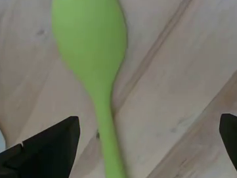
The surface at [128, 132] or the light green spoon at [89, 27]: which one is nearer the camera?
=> the light green spoon at [89, 27]
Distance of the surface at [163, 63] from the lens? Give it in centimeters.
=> ~12.4 centimeters
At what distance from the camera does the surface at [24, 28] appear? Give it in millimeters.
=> ~137 millimeters
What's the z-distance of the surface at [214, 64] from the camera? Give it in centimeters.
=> ~11.7 centimeters
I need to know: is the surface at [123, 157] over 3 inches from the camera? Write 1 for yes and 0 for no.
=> 1
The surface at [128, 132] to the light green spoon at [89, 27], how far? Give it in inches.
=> ~2.8 inches
